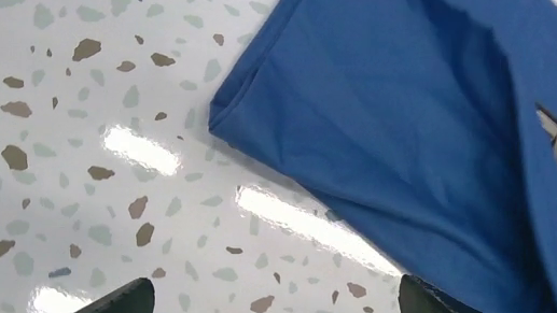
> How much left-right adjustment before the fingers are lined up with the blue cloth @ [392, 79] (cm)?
9.9 cm to the right.
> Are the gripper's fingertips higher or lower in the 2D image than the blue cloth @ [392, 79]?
Lower.
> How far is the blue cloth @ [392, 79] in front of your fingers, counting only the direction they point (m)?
About 0.282 m.
